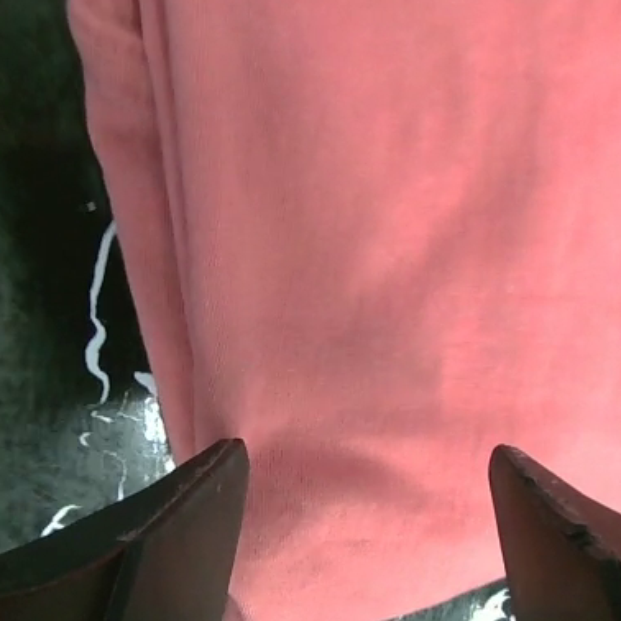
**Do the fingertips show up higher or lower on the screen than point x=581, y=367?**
In the frame, the fingertips appear lower than point x=581, y=367.

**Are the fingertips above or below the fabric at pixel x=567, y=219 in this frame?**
In the frame, the fingertips are below the fabric at pixel x=567, y=219.

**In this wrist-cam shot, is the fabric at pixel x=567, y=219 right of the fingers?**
yes

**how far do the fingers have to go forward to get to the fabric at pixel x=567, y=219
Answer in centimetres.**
Still 7.0 cm.

